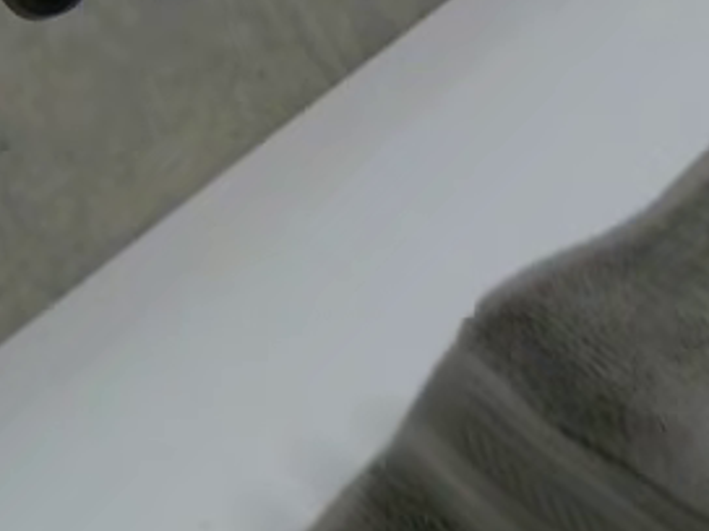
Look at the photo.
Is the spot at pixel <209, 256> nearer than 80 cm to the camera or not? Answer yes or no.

Yes.

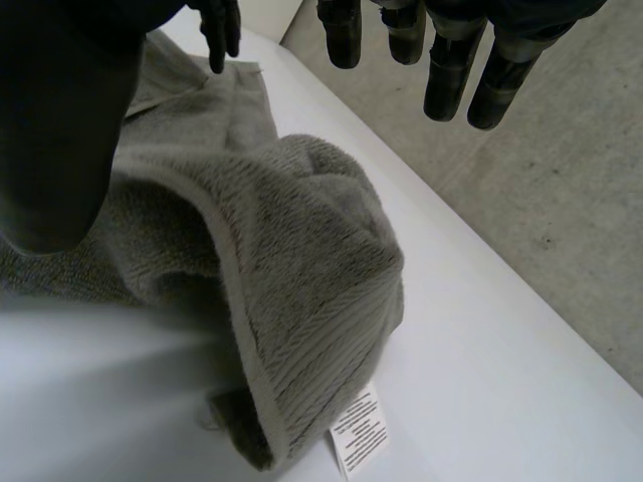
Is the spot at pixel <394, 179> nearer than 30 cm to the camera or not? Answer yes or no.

No.

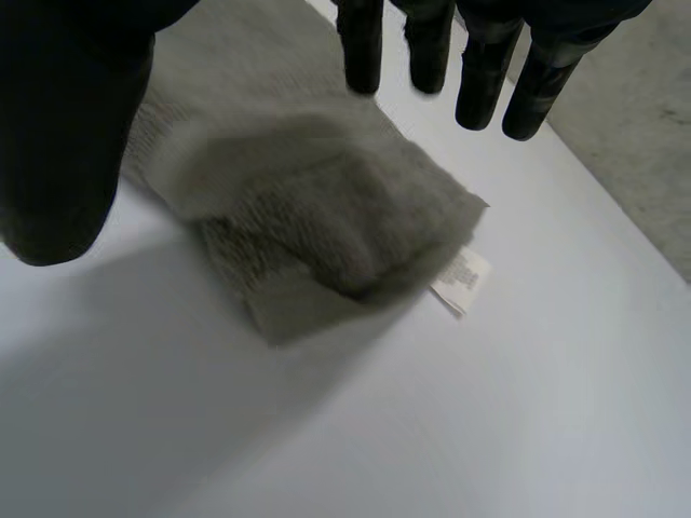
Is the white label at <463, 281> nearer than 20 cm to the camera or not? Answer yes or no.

No.

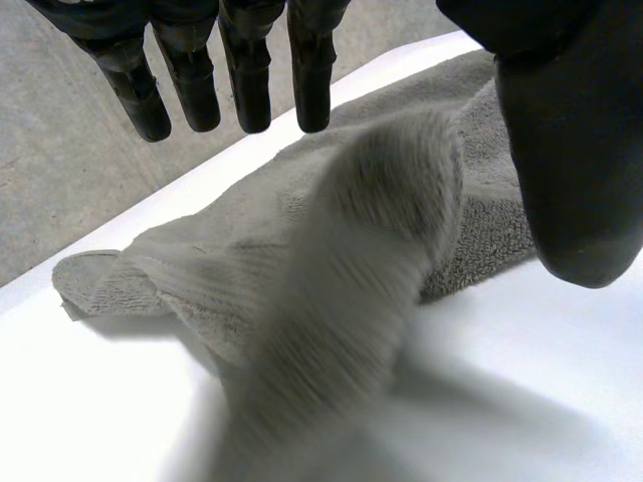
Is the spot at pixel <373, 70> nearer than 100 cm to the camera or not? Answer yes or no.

Yes.

